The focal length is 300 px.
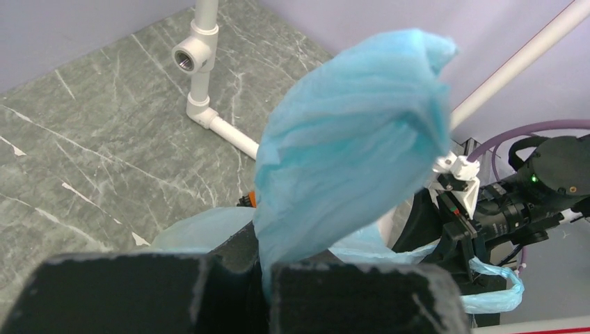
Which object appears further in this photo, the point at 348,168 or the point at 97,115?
the point at 97,115

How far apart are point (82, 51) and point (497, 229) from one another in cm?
64.2

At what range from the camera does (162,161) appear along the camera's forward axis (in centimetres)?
44.7

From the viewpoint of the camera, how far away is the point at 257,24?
0.704m

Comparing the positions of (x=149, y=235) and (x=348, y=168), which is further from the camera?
(x=149, y=235)

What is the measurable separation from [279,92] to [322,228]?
562 millimetres

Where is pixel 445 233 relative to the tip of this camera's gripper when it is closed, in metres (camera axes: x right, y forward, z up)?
(0.163, 0.160, -0.049)

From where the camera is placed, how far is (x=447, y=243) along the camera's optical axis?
1.014 feet

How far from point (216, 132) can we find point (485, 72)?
0.593 m

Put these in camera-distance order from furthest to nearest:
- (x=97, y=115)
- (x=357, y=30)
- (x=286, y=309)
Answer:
(x=357, y=30) > (x=97, y=115) > (x=286, y=309)

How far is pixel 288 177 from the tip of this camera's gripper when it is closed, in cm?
7.2

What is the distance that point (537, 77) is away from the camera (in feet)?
2.024

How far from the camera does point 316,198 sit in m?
0.077

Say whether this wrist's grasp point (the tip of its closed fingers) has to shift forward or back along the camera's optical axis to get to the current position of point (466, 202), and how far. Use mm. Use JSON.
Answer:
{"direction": "forward", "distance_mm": 158}

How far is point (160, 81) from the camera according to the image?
1.710 feet

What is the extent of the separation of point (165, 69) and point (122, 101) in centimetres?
10.5

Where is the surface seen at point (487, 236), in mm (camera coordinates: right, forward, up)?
(205, 316, -72)

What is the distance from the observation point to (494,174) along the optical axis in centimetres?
70.8

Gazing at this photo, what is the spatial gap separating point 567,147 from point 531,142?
0.129 feet

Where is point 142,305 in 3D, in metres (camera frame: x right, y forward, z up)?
(-0.016, 0.031, -0.014)

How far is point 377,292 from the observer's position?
0.032 m

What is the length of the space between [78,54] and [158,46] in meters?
0.131

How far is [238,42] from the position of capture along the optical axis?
64.7 cm

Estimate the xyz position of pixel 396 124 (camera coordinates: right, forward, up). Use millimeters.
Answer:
(23, 69, 10)

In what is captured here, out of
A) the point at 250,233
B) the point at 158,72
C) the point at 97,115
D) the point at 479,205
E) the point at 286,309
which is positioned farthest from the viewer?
the point at 158,72

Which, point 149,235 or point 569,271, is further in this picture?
point 569,271

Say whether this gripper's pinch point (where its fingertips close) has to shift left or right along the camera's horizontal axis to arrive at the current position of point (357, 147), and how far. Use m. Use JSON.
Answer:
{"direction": "right", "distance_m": 0.021}
